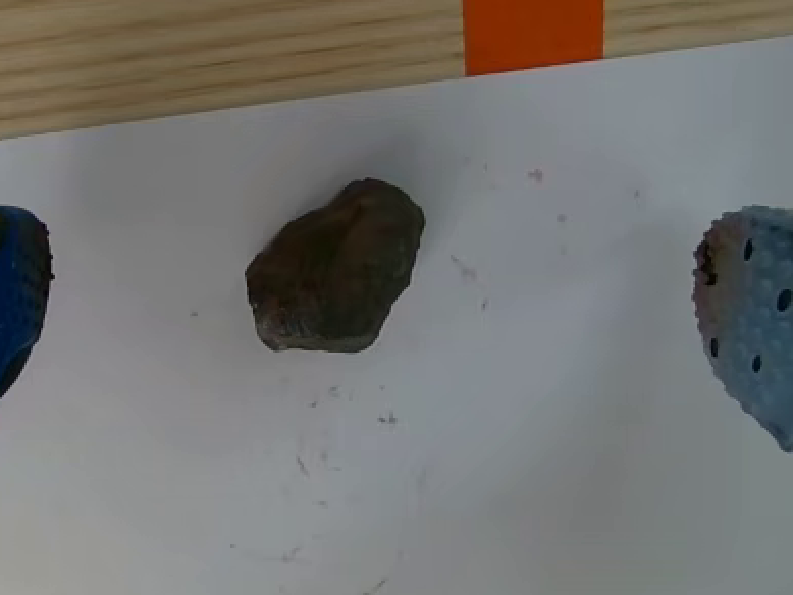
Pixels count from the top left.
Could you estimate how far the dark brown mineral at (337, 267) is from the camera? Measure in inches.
4.3
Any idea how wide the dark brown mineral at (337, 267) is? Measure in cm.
2.1
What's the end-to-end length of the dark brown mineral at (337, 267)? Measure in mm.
30
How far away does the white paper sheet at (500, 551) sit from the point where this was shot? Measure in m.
0.155
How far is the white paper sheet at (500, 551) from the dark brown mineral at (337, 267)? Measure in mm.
80
